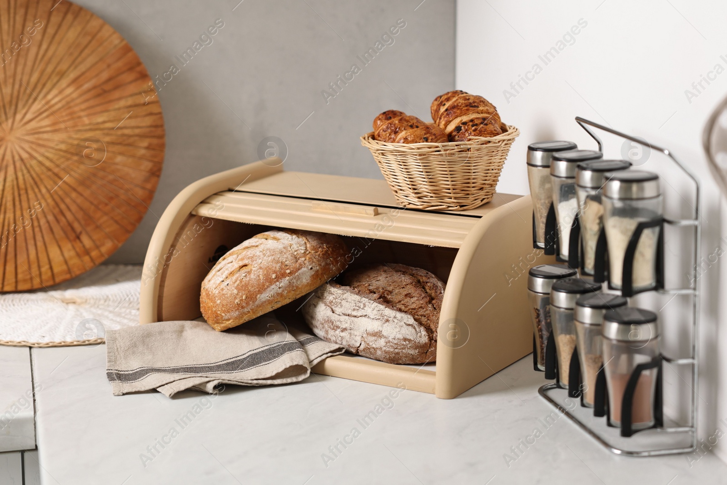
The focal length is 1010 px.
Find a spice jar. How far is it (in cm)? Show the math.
Position in the image: (624, 221)
Edges: (630, 295), (632, 170)
Size in the image = √((632 - 630)² + (295 - 170)²) = 125 px
Real size ≈ 10.7 cm
Depth = focal length · real size / size in the image = 1010 · 10.7 / 125 = 86.5 cm
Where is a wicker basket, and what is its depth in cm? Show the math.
Position in the image: (443, 170)
Edges: (381, 172), (501, 168)
Size in the image = √((501 - 381)² + (172 - 168)²) = 120 px
Real size ≈ 12.6 cm
Depth = focal length · real size / size in the image = 1010 · 12.6 / 120 = 106.0 cm
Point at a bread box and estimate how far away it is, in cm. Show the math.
Position in the image: (379, 237)
Edges: (161, 219), (527, 301)
Size in the image = √((527 - 161)² + (301 - 219)²) = 375 px
Real size ≈ 40.7 cm
Depth = focal length · real size / size in the image = 1010 · 40.7 / 375 = 109.6 cm
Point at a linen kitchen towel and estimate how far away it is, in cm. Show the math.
Position in the image: (211, 356)
Edges: (106, 361), (341, 350)
Size in the image = √((341 - 106)² + (361 - 350)²) = 235 px
Real size ≈ 25.3 cm
Depth = focal length · real size / size in the image = 1010 · 25.3 / 235 = 108.7 cm
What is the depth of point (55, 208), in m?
1.383
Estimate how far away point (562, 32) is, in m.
1.097
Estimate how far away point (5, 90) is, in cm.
135.9
